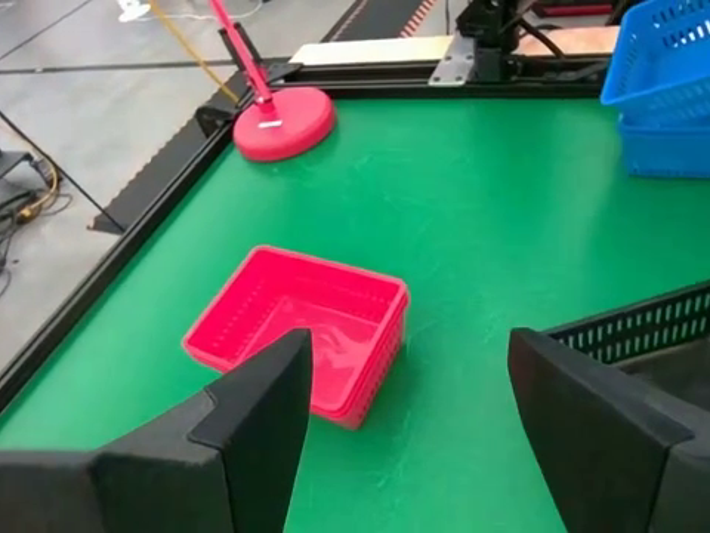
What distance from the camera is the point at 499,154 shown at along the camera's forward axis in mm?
545

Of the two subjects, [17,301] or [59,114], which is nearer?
[17,301]

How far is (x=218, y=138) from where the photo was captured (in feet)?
2.341

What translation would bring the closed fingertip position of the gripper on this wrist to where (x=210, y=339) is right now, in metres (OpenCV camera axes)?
(-0.133, 0.041, 0.294)

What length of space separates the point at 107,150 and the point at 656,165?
2918mm

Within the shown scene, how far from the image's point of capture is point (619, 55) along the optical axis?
17.62 inches

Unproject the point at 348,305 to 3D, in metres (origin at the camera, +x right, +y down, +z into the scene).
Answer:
(-0.006, 0.035, 0.425)

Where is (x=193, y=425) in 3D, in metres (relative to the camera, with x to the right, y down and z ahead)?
(-0.022, 0.021, 0.064)

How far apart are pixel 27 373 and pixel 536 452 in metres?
0.577

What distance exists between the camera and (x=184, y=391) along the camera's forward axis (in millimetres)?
447

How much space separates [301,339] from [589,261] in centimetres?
38.7

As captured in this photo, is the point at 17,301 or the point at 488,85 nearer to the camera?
the point at 488,85

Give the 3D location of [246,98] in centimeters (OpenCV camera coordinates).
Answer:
(-17.0, -26.2, 75.3)

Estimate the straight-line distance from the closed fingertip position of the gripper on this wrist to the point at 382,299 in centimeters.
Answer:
28.4

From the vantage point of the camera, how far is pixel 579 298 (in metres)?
0.397

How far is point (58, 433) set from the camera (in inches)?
17.87

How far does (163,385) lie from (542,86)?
55.0 cm

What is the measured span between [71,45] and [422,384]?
5056mm

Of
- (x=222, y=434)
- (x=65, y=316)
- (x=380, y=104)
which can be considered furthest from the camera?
(x=380, y=104)

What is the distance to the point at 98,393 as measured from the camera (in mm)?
474

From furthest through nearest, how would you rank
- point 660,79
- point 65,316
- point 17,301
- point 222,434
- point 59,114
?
point 59,114
point 17,301
point 65,316
point 660,79
point 222,434

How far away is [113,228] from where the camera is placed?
2197 millimetres

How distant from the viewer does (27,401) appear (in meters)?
0.493

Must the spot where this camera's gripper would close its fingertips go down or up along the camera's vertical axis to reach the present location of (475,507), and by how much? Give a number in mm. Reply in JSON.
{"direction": "down", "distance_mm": 141}

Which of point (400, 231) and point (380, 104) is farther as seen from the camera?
point (380, 104)

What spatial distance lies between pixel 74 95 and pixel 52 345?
361.8cm

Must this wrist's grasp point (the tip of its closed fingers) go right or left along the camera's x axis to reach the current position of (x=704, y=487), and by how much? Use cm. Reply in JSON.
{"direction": "right", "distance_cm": 2.6}
